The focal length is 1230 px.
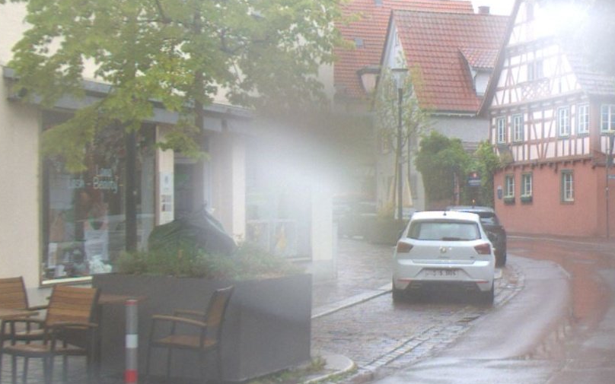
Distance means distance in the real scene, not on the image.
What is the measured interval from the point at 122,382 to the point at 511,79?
149 ft

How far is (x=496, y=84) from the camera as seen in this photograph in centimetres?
5518

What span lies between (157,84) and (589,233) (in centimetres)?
3972

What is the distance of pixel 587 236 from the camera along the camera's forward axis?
45.4m

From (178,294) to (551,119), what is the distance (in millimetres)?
42354

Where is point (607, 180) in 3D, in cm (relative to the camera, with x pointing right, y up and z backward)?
(1187, 42, -4778)

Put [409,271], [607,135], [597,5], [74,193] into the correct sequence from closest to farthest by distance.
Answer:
[74,193]
[409,271]
[597,5]
[607,135]

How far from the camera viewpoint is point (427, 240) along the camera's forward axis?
785 inches

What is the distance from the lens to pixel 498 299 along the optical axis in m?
20.1

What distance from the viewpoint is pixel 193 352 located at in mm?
10887

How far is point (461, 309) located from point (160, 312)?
883cm

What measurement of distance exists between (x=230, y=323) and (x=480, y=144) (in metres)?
46.7

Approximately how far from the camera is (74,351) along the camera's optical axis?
33.3 feet

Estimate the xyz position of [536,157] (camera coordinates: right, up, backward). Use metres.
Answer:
(9.80, 1.44, -51.99)

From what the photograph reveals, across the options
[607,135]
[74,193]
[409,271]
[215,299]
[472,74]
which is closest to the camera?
[215,299]

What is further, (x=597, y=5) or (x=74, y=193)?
(x=597, y=5)

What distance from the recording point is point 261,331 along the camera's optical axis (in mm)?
10973

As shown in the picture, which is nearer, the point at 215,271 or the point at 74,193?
the point at 215,271

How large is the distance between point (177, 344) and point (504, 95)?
45.7m

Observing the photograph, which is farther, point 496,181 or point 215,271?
point 496,181

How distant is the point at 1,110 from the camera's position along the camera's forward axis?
15.3m

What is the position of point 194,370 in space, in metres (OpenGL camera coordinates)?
(-0.98, -1.48, -10.91)

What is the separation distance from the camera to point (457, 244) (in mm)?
19872
